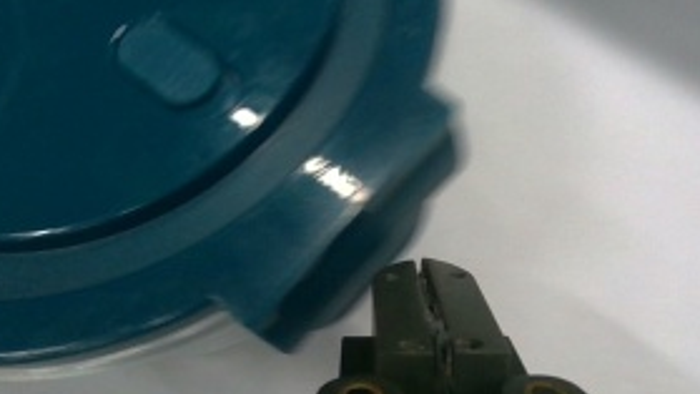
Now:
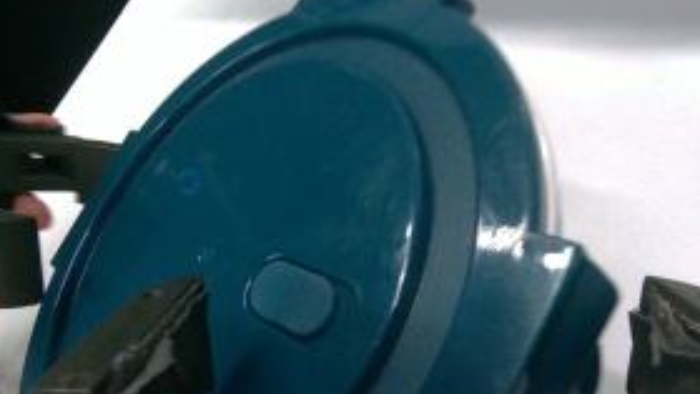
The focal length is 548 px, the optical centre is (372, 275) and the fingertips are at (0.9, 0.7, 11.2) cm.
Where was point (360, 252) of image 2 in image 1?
[255, 44]
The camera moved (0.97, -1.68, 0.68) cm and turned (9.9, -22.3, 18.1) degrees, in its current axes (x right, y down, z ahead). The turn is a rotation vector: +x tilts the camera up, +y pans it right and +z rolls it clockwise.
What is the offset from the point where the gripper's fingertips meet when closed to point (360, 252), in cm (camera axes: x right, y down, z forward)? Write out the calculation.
Same point in image 1: (255, 44)
Lens distortion: small
With the camera's turn undone = (255, 44) rotated by (-9.9, 22.3, -18.1) degrees = (421, 164)
Parallax in y = 164 − 252 = -88 px
Pixels from centre = 164 − 275 = -111 px
Depth = (focal length × move down − pixels from centre × move ahead) / parallax = (548 × (-1.68) − (-111) × 0.68) / (-88) = (-920.64 − (-75.48)) / (-88) = -845.16 / (-88) = 9.6 cm
Right of the camera = (x − centre x) × depth / focal length = (360 − 372) × 9.6 / 548 = -0.2 cm
Down from the camera = (y − centre y) × depth / focal length = (252 − 275) × 9.6 / 548 = -0.4 cm
From the fingertips = (right, down, depth) − fingertips = (-0.2, -0.4, 9.6) − (0.9, 0.7, 11.2) = (-1.1, -1.1, -1.6) cm
Would the fingertips close on that exact spot? maybe
